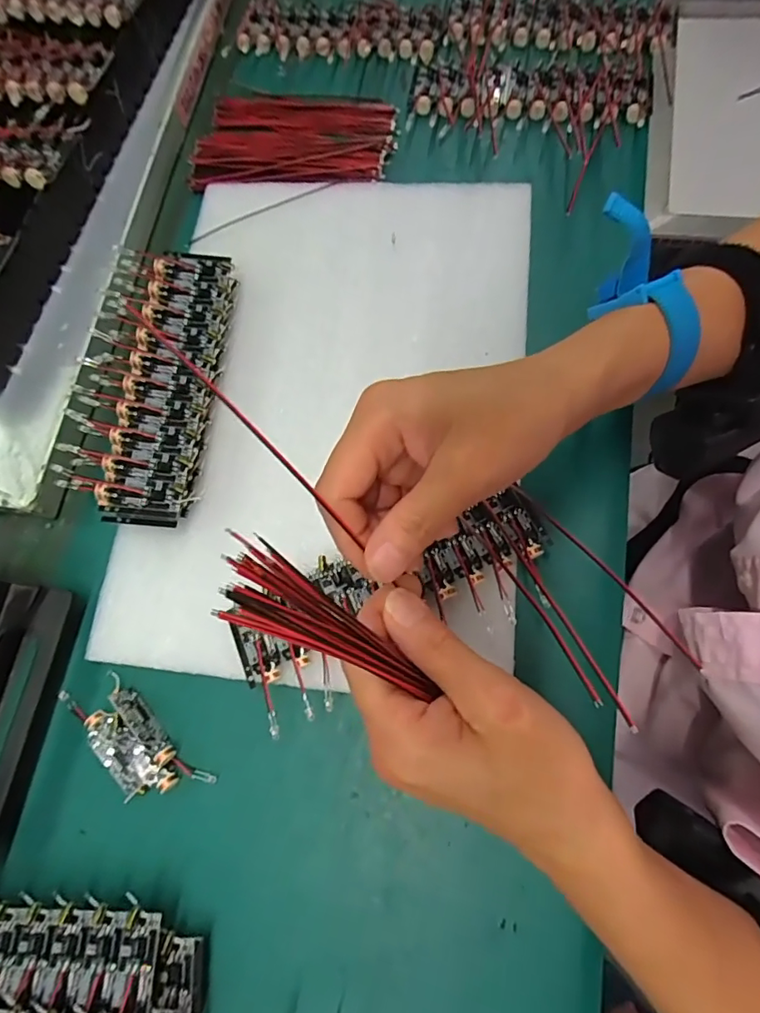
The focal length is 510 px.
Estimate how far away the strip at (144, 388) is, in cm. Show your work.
Edges: (169, 254), (114, 523)
Physical span ≈ 15.8 cm
Apparent span = √((169 - 114)² + (523 - 254)²) = 275 px
Depth = focal length · physical span / apparent span = 510 · 15.8 / 275 = 29.3 cm
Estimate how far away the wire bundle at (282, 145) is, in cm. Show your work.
Edges: (195, 146), (396, 132)
Physical span ≈ 14.2 cm
Apparent span = √((396 - 195)² + (146 - 132)²) = 201 px
Depth = focal length · physical span / apparent span = 510 · 14.2 / 201 = 36.0 cm
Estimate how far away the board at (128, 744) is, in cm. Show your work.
Edges: (59, 693), (215, 782)
Physical span ≈ 9.0 cm
Apparent span = √((215 - 59)² + (782 - 693)²) = 180 px
Depth = focal length · physical span / apparent span = 510 · 9.0 / 180 = 25.5 cm
